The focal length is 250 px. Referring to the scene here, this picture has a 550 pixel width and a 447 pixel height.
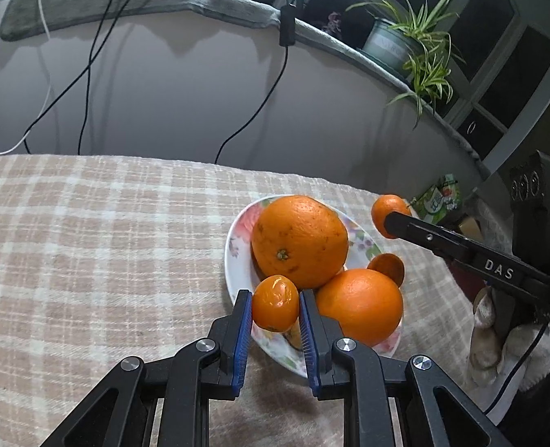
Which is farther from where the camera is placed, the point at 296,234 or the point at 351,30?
the point at 351,30

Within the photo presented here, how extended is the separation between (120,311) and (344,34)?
121.4 cm

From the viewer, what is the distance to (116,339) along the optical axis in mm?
127

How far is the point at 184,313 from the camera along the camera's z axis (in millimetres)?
162

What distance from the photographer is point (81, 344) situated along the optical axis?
11.1 centimetres

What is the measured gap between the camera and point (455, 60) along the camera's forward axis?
41.68 inches

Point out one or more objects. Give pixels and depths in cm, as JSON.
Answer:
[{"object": "small mandarin", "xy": [275, 304], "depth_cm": 11.3}, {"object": "potted spider plant", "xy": [414, 47], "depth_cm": 37.0}, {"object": "floral plate", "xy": [236, 263], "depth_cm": 17.4}, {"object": "checked tablecloth", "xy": [77, 247], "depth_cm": 15.0}]

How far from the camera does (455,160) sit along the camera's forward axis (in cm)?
67.5

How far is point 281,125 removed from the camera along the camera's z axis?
17.27 inches

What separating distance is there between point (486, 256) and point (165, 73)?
0.417 m

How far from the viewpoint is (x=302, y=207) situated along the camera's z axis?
0.549ft

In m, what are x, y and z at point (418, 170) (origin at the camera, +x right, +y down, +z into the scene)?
(0.438, -0.166, 0.669)

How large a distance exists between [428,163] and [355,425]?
792 mm

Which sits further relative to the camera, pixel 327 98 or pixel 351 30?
pixel 351 30

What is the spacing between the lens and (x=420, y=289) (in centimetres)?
30.0

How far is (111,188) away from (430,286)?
0.422m

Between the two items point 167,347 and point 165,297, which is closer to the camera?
point 167,347

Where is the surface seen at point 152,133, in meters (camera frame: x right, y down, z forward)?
(-0.203, -0.152, 0.365)
